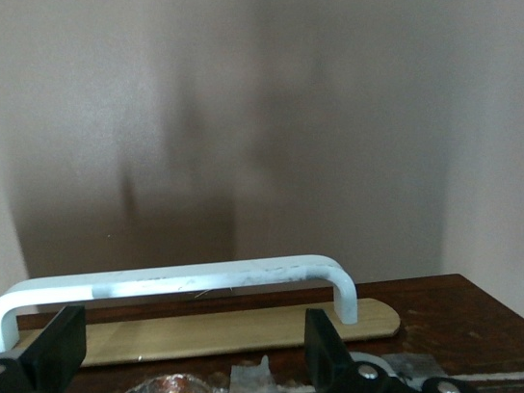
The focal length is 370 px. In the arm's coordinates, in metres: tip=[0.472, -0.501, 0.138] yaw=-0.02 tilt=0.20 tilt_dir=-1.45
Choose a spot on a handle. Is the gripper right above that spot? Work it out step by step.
Handle: pixel (169, 282)
Spot straight below the gripper: (201, 200)
Offset right in the picture ≈ -0.011 m
Offset up in the picture ≈ 0.014 m (measured in the arm's xy plane; from this camera angle, the point appears below the landing spot)
Picture right, in the arm's axes = (cos(yaw), sin(yaw)) = (cos(-0.02), sin(-0.02)) = (1.000, -0.020)
Picture up, in the arm's axes = (-sin(yaw), cos(yaw)) = (0.020, 1.000)
Move = offset right × picture right + offset up × picture up = -0.011 × (1.000, -0.020) + 0.014 × (0.020, 1.000) = (-0.011, 0.014) m
Target = tip + move = (0.472, -0.501) + (-0.011, 0.014) = (0.461, -0.487) m
Length of the move = √((-0.011)² + 0.014²) = 0.018 m
Lined up (within 0.02 m)? 0.018 < 0.02, so yes
